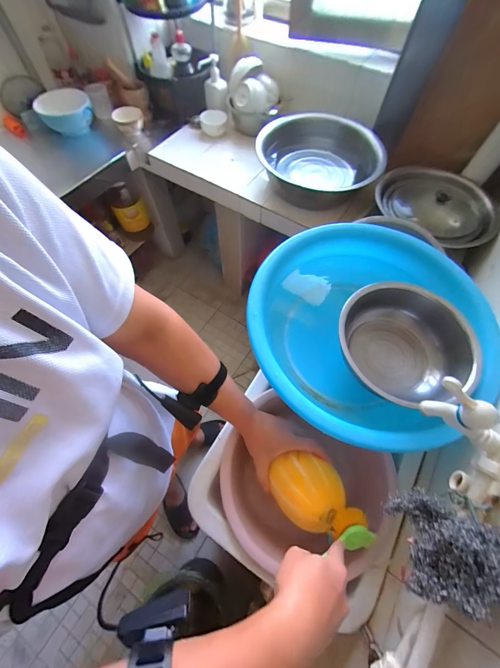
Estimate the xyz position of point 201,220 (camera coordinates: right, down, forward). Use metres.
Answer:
(-0.244, -0.574, 1.343)

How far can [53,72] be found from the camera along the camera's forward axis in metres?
1.03

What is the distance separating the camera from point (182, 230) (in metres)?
1.50

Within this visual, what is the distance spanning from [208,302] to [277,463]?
122.8 centimetres

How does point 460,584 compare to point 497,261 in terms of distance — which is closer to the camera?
point 460,584

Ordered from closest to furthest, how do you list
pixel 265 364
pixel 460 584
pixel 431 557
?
pixel 460 584
pixel 431 557
pixel 265 364

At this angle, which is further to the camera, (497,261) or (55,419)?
(497,261)

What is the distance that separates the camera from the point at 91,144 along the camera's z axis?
97.6 centimetres

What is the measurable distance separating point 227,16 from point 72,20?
0.52 meters

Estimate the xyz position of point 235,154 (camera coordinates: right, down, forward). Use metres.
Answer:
(-0.056, -0.683, 1.013)

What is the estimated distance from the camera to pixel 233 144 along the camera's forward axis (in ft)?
3.36

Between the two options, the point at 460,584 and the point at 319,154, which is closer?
the point at 460,584

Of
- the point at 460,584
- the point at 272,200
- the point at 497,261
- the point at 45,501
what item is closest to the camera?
the point at 45,501

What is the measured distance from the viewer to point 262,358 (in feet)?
1.41

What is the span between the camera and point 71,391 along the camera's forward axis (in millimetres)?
223

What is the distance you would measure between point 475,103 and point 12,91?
1.58 meters

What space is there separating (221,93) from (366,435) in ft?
3.90

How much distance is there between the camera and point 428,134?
104.7cm

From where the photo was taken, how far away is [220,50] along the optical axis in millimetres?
1004

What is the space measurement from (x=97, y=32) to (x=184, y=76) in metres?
0.29

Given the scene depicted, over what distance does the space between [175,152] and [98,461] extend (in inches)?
51.94

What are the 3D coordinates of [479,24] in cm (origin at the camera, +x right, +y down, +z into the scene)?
(57.0, -76.9, 65.8)

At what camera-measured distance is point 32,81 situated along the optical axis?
94.1cm
